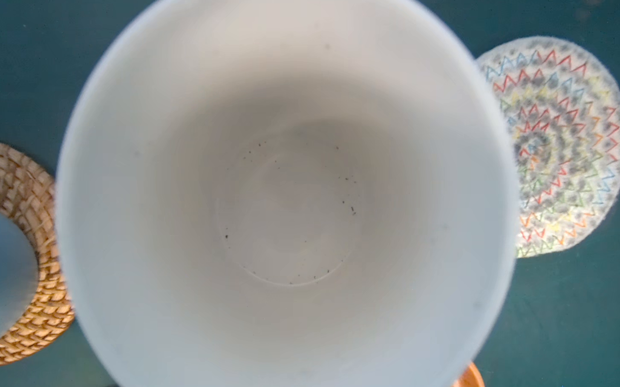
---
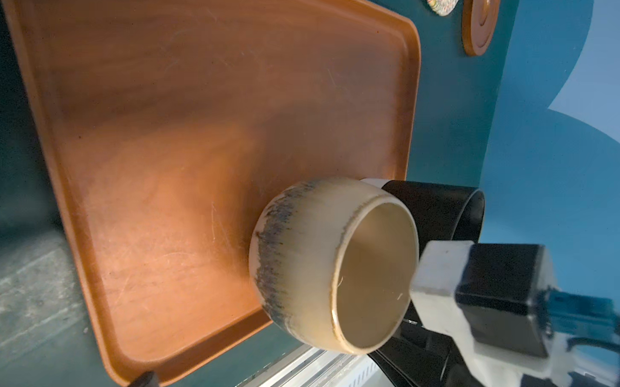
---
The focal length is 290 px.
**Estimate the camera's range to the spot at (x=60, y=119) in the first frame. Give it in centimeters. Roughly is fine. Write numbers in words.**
fourteen centimetres

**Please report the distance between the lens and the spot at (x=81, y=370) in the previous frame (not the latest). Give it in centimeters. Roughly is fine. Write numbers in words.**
fourteen centimetres

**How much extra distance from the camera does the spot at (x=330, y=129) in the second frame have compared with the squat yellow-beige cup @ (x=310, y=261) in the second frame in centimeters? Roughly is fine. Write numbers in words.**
nine centimetres

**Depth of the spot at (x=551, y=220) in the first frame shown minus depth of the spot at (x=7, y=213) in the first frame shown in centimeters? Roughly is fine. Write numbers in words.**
two centimetres

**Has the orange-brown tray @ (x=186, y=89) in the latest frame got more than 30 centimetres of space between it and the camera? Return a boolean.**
false

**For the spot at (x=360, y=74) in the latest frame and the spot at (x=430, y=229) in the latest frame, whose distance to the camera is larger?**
the spot at (x=360, y=74) in the latest frame

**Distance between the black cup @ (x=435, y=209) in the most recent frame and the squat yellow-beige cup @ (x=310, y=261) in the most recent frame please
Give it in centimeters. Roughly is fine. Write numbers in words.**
twelve centimetres

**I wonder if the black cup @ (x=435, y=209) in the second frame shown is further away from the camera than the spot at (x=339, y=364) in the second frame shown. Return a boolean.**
false

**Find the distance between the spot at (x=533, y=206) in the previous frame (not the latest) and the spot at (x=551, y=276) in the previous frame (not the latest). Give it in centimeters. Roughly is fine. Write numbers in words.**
four centimetres

